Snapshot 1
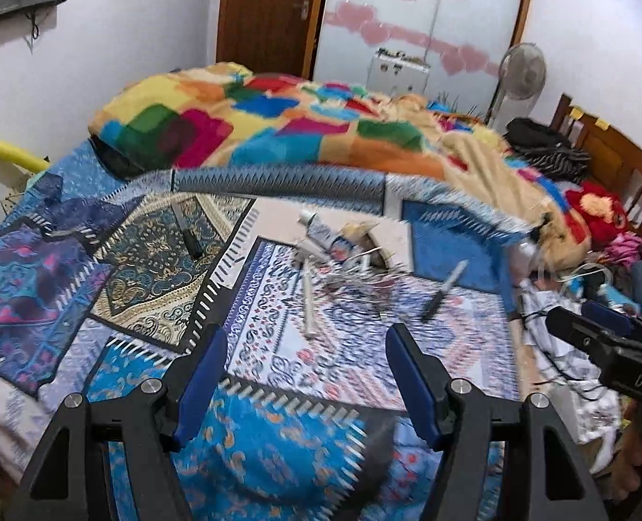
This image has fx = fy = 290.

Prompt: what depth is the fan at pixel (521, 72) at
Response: The depth of the fan at pixel (521, 72) is 114.3 cm.

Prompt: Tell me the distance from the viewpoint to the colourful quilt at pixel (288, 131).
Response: From the lens, the colourful quilt at pixel (288, 131) is about 52.7 cm away.

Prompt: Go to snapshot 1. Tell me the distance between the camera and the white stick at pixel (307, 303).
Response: The camera sees the white stick at pixel (307, 303) at a depth of 28.7 cm.

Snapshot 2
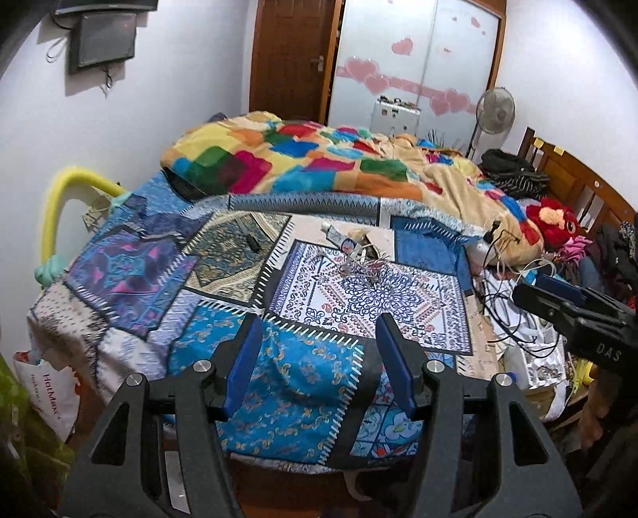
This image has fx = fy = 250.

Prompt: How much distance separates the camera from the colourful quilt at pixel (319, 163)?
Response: Relative to the camera, the colourful quilt at pixel (319, 163) sits at a depth of 69.3 cm.

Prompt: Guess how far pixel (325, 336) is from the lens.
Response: The distance from the camera to pixel (325, 336) is 31.9 cm.

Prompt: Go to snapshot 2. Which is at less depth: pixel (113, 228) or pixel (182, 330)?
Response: Of pixel (113, 228) and pixel (182, 330), the one in front from the camera's view is pixel (182, 330).

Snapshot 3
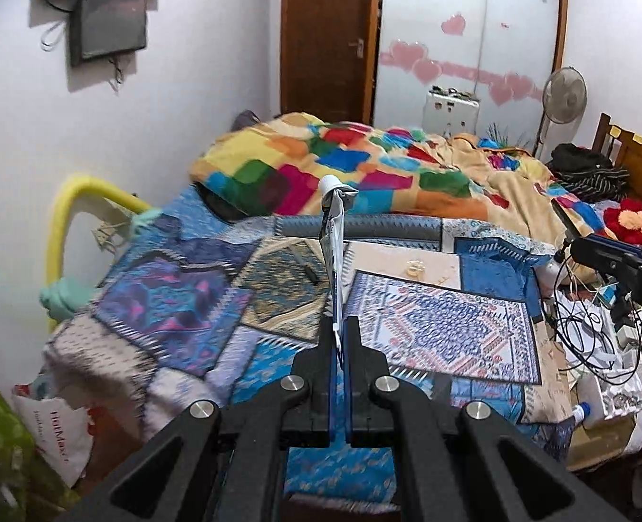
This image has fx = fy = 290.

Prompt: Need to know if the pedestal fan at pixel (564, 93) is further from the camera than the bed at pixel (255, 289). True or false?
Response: true

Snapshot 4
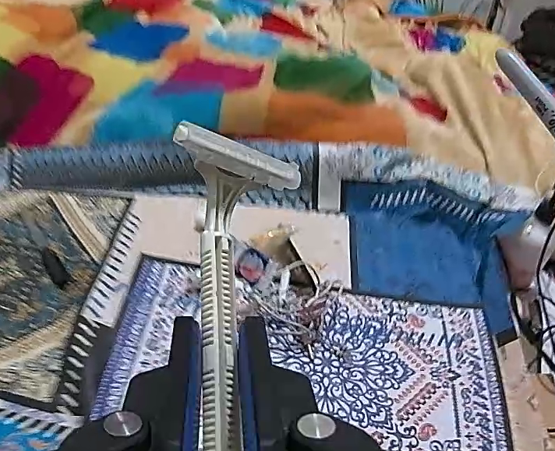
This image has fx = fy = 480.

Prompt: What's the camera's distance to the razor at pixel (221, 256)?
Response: Seen from the camera, the razor at pixel (221, 256) lies at a depth of 13.9 cm.

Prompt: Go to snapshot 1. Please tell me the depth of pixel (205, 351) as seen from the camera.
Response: The range from the camera to pixel (205, 351) is 9.1 cm.

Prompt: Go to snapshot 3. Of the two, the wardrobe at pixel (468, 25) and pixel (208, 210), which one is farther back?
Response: Of the pair the wardrobe at pixel (468, 25) and pixel (208, 210), the one farther out is the wardrobe at pixel (468, 25).

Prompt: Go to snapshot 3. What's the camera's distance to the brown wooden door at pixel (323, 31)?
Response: The estimated depth of the brown wooden door at pixel (323, 31) from the camera is 211.1 cm.

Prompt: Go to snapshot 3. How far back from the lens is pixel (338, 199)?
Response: Pixel (338, 199) appears at a camera distance of 13.7 cm.

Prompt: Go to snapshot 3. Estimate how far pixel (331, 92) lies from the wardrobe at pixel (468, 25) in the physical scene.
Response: From the wardrobe at pixel (468, 25) to pixel (331, 92) it is 147.8 cm.

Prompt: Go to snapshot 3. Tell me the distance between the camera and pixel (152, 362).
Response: Pixel (152, 362) appears at a camera distance of 32.9 cm.

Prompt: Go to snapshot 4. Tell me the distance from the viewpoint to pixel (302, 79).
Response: The distance from the camera to pixel (302, 79) is 60.8 cm.

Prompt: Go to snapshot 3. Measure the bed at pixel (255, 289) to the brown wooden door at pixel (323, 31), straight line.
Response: Between the bed at pixel (255, 289) and the brown wooden door at pixel (323, 31), the distance is 272.2 cm.

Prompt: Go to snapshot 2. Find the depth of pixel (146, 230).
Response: Pixel (146, 230) lies at roughly 43.0 cm from the camera.

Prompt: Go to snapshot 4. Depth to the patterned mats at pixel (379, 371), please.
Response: The range from the camera to the patterned mats at pixel (379, 371) is 36.5 cm.

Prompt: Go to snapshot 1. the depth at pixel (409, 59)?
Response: From the lens, pixel (409, 59) is about 140.7 cm away.

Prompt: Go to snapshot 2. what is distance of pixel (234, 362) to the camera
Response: The distance between the lens and pixel (234, 362) is 8.0 cm.

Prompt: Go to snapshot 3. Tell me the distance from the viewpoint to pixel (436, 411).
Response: The camera sees pixel (436, 411) at a depth of 6.9 cm.

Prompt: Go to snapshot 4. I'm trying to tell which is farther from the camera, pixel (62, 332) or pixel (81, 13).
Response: Given pixel (62, 332) and pixel (81, 13), the farther one from the lens is pixel (81, 13).

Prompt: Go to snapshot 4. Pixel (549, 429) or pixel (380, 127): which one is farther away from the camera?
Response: Looking at pixel (549, 429) and pixel (380, 127), the one further back is pixel (380, 127).

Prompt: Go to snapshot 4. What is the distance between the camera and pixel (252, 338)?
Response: The range from the camera to pixel (252, 338) is 10.7 cm.

